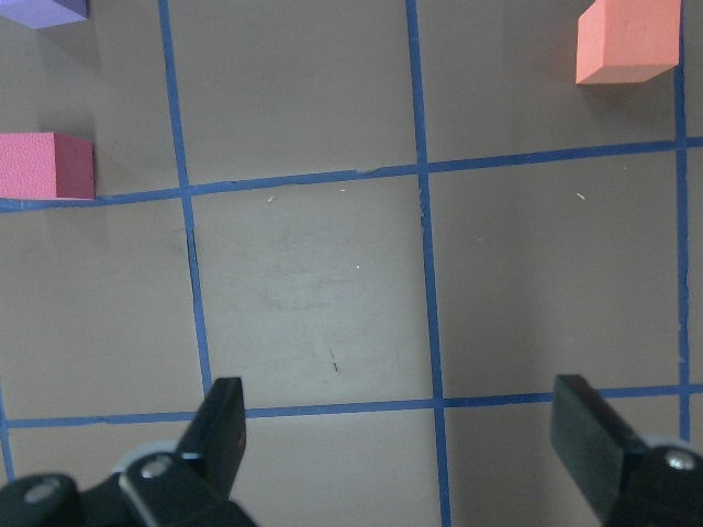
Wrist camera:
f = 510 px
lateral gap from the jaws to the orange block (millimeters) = right: 199
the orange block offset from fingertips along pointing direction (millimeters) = 298
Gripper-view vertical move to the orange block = up
